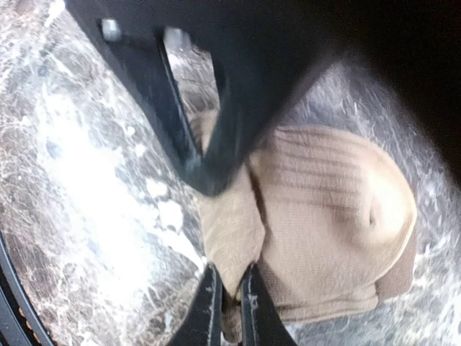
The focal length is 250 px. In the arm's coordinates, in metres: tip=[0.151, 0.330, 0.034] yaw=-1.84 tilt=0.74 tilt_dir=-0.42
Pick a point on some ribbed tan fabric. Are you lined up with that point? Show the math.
Ribbed tan fabric: at (319, 207)
Where the gripper would land if it went straight down: (218, 247)
Error right in the picture ≈ 0.047 m
Error up in the picture ≈ 0.018 m
Picture right, in the arm's axes = (cos(yaw), sin(yaw)) = (cos(-1.84), sin(-1.84)) = (-0.266, -0.964)
Picture up, in the arm's axes = (-sin(yaw), cos(yaw)) = (0.964, -0.266)
Move = error right × picture right + error up × picture up = 0.047 × (-0.266, -0.964) + 0.018 × (0.964, -0.266) = (0.005, -0.050) m
Target = tip + move = (0.151, 0.330) + (0.005, -0.050) = (0.156, 0.280) m
Distance to move = √(0.005² + (-0.050)²) = 0.050 m
Lined up (within 0.02 m)? 0.050 ≥ 0.02, so no
